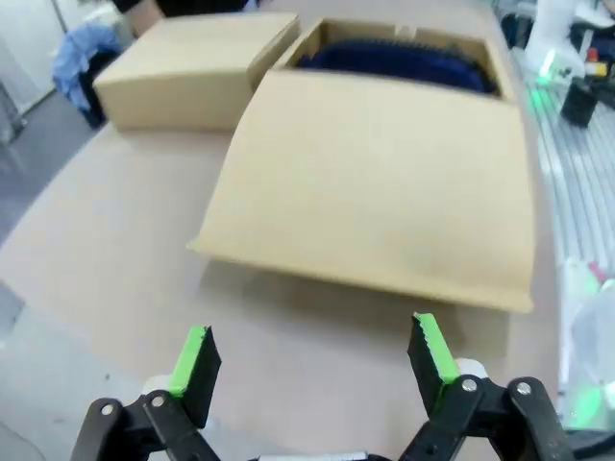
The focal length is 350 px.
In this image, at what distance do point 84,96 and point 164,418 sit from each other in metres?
2.423

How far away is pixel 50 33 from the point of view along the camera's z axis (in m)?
2.361

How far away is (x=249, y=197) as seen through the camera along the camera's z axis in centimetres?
25.6

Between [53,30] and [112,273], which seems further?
[53,30]

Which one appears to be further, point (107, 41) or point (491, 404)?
point (107, 41)

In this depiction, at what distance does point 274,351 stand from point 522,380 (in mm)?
179

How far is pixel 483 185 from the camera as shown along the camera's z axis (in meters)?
0.227

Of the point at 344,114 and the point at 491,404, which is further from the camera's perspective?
the point at 344,114

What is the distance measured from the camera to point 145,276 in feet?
0.931

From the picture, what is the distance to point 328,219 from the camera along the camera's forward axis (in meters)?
0.234

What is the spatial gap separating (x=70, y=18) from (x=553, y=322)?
4131 millimetres

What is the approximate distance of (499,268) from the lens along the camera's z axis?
0.648 feet

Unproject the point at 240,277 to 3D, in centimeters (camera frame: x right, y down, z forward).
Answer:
(-5.3, 3.3, 27.5)

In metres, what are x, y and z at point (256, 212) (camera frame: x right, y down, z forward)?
(-0.037, -0.016, 0.248)

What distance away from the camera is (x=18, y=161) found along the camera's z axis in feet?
6.424

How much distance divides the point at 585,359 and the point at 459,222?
0.284 meters

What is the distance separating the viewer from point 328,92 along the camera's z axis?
11.60 inches

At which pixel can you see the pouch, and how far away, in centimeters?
(404,62), 33.5 centimeters
